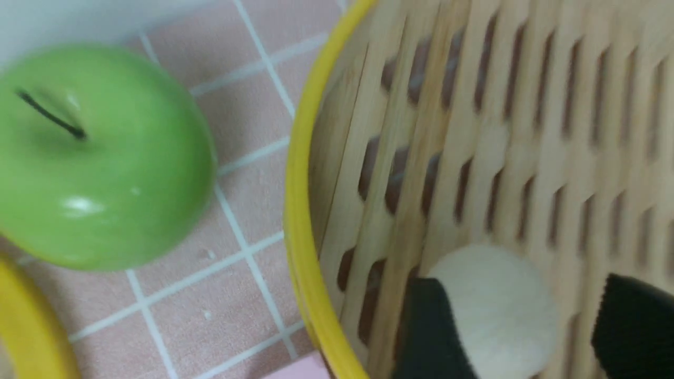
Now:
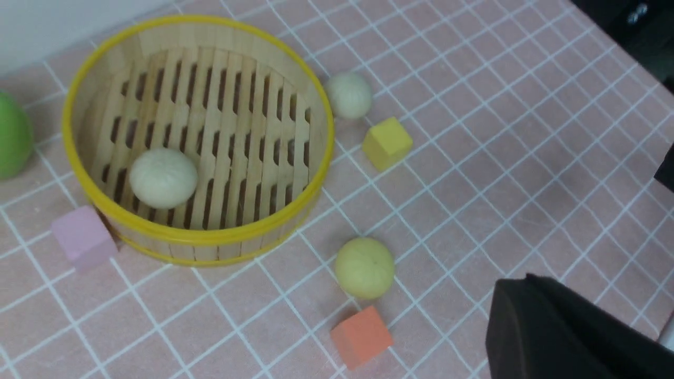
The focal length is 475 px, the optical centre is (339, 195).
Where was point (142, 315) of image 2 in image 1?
out of view
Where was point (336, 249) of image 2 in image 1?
out of view
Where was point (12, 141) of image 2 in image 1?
[178, 200]
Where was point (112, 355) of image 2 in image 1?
out of view
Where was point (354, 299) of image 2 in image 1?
out of view
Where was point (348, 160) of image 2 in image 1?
out of view
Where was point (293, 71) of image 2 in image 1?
out of view
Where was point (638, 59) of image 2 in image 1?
out of view
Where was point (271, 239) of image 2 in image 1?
out of view
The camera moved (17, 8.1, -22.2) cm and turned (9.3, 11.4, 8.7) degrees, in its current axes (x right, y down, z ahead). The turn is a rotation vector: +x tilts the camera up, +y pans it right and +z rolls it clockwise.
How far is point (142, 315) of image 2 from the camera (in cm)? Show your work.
Same point in image 1: out of view, so can't triangulate
Depth ≈ 38.6 cm
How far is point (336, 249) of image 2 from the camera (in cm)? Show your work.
Same point in image 1: out of view, so can't triangulate
Depth ≈ 45.0 cm
